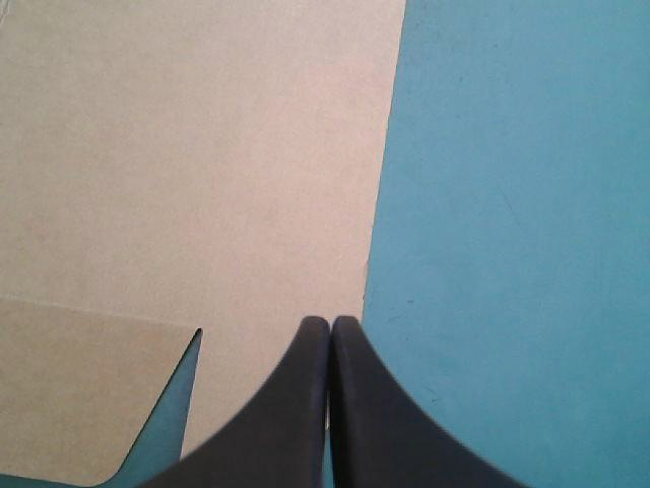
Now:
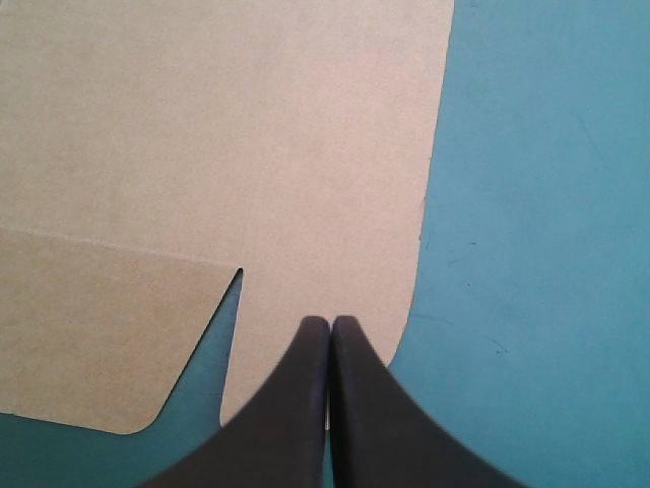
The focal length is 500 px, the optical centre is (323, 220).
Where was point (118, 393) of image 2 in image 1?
[81, 450]
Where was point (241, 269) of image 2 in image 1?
[200, 330]
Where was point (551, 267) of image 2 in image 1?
[478, 323]
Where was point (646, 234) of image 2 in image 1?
[558, 292]
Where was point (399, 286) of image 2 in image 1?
hidden
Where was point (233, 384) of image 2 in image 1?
[190, 438]
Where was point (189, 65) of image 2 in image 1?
[155, 141]
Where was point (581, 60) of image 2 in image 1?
[501, 140]
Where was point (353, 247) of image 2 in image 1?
[303, 307]
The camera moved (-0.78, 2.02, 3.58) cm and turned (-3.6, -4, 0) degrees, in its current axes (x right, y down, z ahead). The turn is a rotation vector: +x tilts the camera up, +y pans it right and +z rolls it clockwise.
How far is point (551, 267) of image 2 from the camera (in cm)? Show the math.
In image 1: (478, 323)
Lens distortion: small
Corrected for the turn = (478, 323) rotated by (3.6, 4, 0) degrees = (515, 293)
Parallax in x = 515 - 551 = -36 px
Pixels from centre = 515 - 323 = 192 px
Depth = (focal length * move right - pixels from centre * move ahead) / parallax = (500 * (-0.78) - 192 * 3.58) / (-36) = (-390 - 687.36) / (-36) = -1077.36 / (-36) = 29.9 cm
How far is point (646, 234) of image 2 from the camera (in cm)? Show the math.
In image 1: (558, 292)
Lens distortion: small
Corrected for the turn = (558, 292) rotated by (3.6, 4, 0) degrees = (600, 262)
Parallax in x = 600 - 646 = -46 px
Pixels from centre = 600 - 323 = 277 px
Depth = (focal length * move right - pixels from centre * move ahead) / parallax = (500 * (-0.78) - 277 * 3.58) / (-46) = (-390 - 991.66) / (-46) = -1381.66 / (-46) = 30.0 cm
